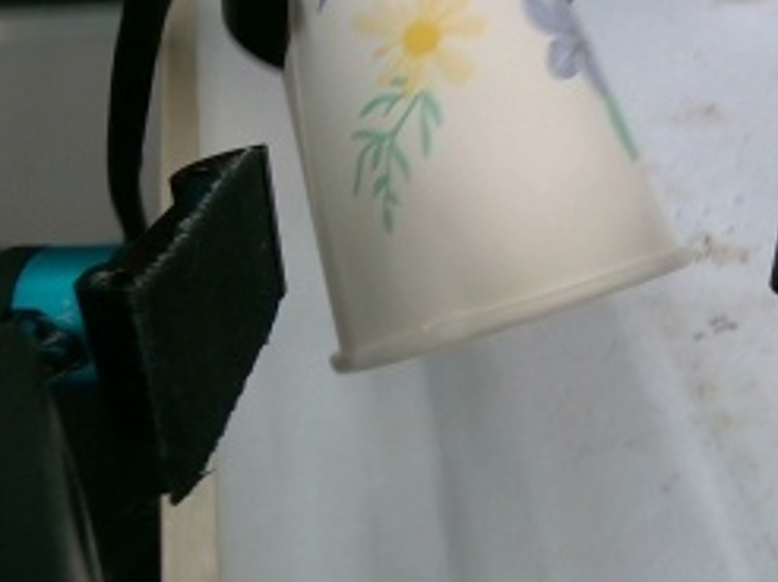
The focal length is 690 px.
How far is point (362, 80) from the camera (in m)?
0.11
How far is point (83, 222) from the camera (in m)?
1.01
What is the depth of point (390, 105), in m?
0.11
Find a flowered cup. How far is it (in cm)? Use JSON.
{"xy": [485, 213], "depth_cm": 9.9}
